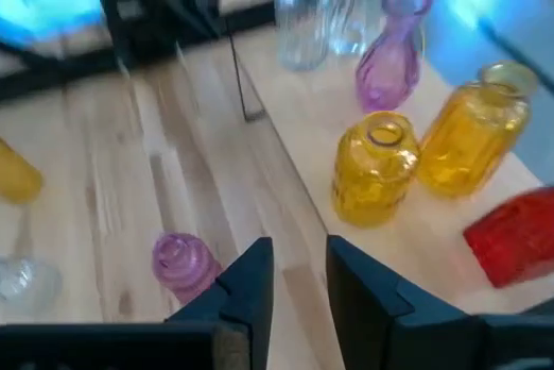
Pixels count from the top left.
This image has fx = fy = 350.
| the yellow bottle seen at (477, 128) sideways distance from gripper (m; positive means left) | -0.139 |
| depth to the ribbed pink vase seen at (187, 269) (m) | 0.340 |
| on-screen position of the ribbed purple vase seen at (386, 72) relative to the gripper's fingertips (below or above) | above |
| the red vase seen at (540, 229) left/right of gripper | right |
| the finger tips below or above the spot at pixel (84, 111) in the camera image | below |
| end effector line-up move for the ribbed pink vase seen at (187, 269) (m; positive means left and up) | (0.091, -0.135) |
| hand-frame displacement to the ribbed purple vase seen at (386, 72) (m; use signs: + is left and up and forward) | (-0.101, 0.047, 0.249) |
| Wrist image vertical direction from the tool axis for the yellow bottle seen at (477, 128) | up |
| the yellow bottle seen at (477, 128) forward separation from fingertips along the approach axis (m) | 0.151 |
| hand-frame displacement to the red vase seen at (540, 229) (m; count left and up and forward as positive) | (-0.163, -0.043, 0.100) |
